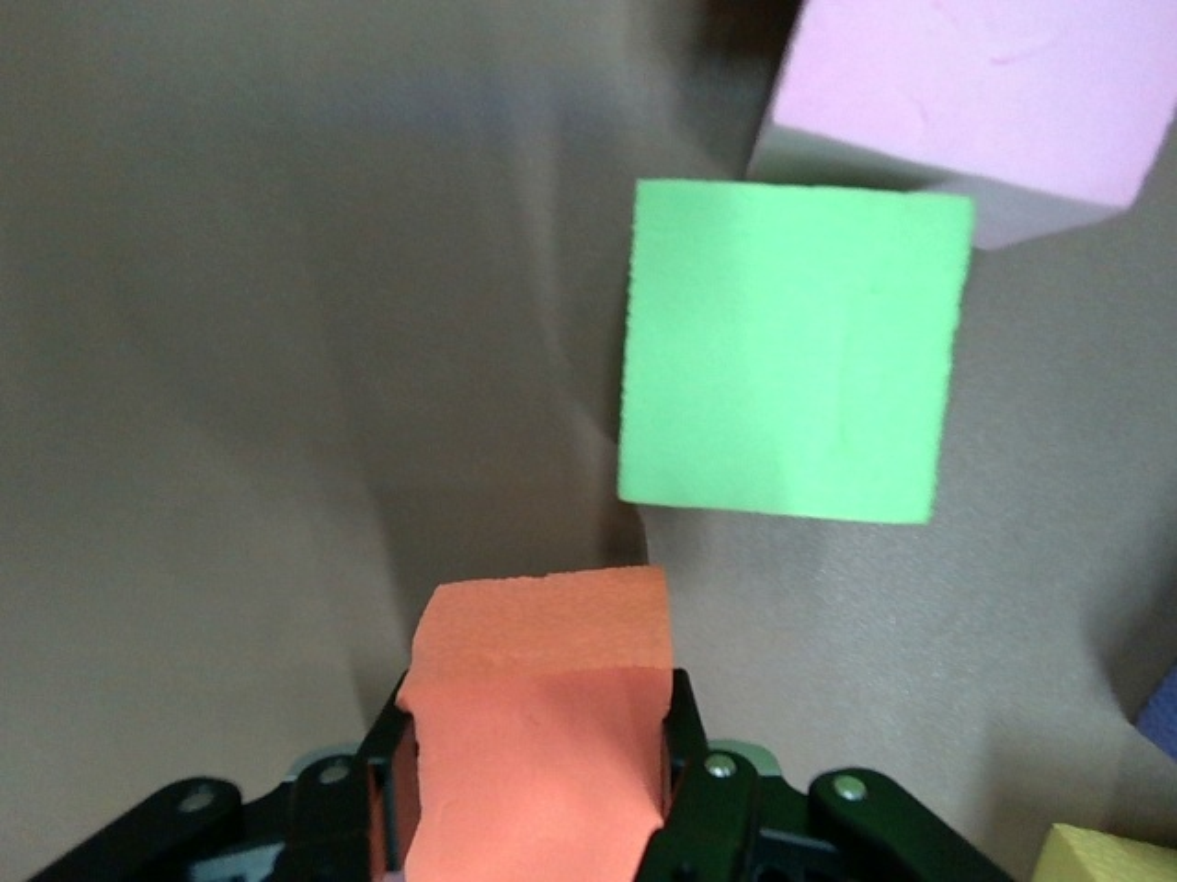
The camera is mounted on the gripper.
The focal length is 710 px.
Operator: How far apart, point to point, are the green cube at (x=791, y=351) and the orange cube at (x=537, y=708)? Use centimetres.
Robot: 8.1 centimetres
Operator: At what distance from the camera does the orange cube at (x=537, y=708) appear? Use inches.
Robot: 5.3 inches
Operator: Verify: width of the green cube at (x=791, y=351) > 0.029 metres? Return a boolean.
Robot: true
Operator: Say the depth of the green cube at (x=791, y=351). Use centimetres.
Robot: 12.9 centimetres
